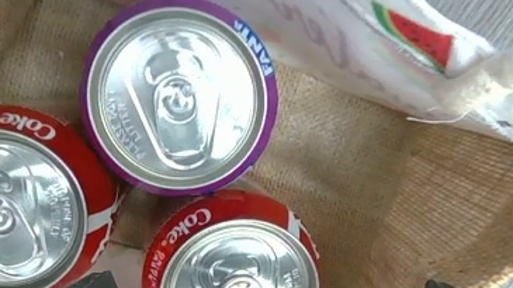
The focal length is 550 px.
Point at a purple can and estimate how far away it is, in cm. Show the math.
Location: (180, 92)
Edge pixels: (82, 95), (277, 95)
Apparent span = 277 - 82 = 195 px
Physical span ~ 5.9 cm
Distance = focal length * physical span / apparent span = 550 * 5.9 / 195 = 16.6 cm
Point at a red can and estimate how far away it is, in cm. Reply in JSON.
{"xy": [11, 201], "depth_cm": 16.4}
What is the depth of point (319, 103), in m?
0.28
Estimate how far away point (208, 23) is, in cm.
16.4
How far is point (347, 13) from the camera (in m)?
0.16
